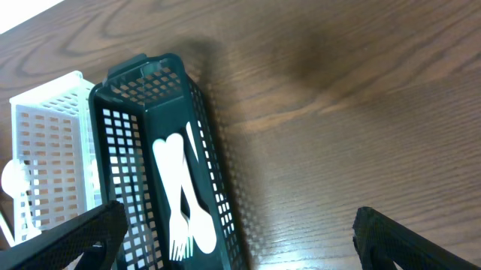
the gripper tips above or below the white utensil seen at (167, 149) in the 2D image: Below.
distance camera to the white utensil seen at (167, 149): 12.9 inches.
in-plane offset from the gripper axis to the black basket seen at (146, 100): Left 5.0 inches / down 1.0 inches.
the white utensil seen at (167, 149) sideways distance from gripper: Left 3.8 inches.
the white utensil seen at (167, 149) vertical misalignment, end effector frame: Down 3.3 inches.
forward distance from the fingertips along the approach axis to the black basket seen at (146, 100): 9.8 inches.
